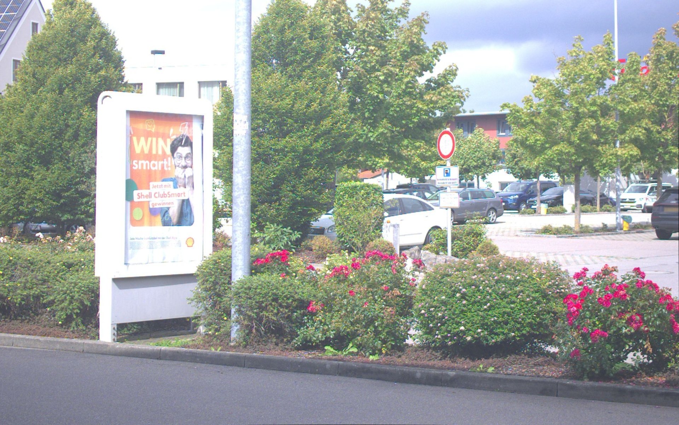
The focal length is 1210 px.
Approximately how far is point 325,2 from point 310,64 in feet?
17.3

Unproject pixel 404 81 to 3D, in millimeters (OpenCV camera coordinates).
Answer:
(1629, -3037, 29191)

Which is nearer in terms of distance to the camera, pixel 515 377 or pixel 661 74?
pixel 515 377

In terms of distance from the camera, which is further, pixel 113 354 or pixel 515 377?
pixel 113 354

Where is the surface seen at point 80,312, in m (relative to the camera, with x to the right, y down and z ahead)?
(-2.88, 1.16, 13.59)

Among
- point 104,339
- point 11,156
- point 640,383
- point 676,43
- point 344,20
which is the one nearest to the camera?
point 640,383

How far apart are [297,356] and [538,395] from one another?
8.89 feet

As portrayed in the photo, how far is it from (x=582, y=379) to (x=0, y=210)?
87.1ft

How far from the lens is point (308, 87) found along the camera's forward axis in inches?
1044

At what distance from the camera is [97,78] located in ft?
107

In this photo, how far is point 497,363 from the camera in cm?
1021

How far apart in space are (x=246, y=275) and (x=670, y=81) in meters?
32.1

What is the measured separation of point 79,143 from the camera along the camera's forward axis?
106ft

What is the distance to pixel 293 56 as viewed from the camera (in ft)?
88.7

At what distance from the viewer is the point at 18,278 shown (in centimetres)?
1389

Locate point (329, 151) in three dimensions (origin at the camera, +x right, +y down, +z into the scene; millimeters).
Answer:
(-177, -1230, 26494)

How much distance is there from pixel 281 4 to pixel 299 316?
53.9ft

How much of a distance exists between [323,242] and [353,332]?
1518 cm

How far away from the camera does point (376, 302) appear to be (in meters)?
10.9

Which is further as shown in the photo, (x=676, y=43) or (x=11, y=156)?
(x=676, y=43)

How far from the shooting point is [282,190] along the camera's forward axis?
2667cm

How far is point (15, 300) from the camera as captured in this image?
13.6 meters

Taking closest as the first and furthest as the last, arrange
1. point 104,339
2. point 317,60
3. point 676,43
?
point 104,339 < point 317,60 < point 676,43
